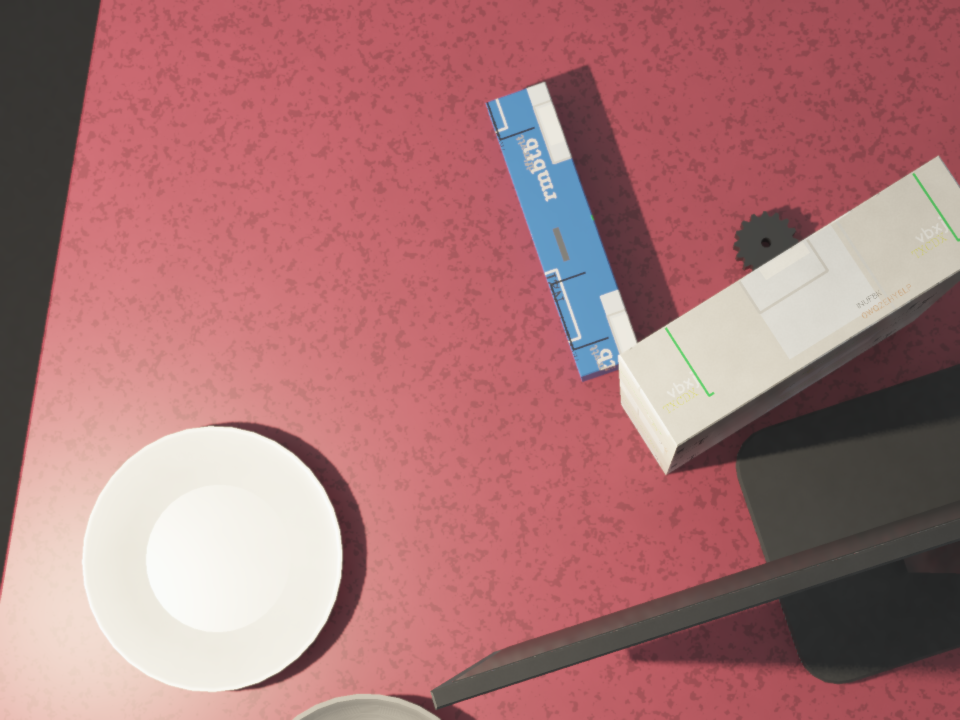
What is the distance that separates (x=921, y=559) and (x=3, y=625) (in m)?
0.596

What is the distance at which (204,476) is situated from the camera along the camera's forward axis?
47.97 inches

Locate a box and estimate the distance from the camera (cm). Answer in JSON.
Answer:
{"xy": [795, 318], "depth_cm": 92.1}

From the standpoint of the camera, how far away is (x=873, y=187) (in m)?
1.211

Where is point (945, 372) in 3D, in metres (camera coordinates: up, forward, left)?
(-0.008, 1.184, -0.299)

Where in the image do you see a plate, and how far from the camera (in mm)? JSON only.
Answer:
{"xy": [212, 559], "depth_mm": 1215}

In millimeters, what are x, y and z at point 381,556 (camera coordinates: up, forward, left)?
(-129, 1210, 65)

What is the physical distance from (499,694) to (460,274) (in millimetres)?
276

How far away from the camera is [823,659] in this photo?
117.0cm

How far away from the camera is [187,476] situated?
3.996ft

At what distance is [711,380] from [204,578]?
1.436 ft

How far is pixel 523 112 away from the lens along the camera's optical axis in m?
1.199

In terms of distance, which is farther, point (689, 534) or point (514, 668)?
point (689, 534)

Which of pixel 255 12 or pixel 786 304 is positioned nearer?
pixel 786 304

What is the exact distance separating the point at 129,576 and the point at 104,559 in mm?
20

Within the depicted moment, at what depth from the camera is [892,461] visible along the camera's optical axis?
3.872ft

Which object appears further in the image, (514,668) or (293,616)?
(293,616)

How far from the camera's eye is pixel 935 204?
922 millimetres

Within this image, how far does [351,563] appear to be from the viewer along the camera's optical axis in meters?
1.211
